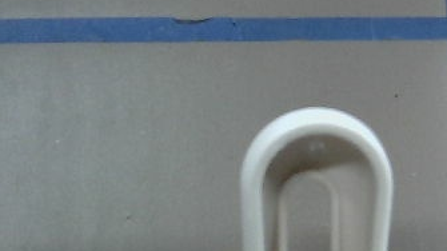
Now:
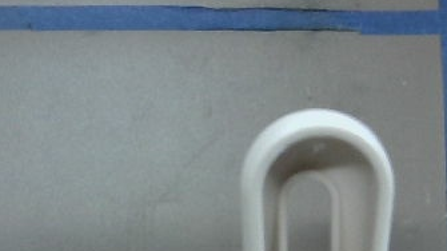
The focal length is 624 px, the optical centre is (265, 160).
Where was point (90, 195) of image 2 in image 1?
out of view
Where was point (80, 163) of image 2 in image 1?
out of view
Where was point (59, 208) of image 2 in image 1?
out of view
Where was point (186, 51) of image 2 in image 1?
out of view
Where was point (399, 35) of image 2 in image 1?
out of view
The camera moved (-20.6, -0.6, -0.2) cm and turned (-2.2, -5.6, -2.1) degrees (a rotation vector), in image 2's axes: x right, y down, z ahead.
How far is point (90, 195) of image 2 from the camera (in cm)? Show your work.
Match in image 1: out of view, so can't triangulate
Depth ≈ 24.4 cm
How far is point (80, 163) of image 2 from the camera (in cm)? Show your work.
Match in image 1: out of view, so can't triangulate
Depth ≈ 24.5 cm
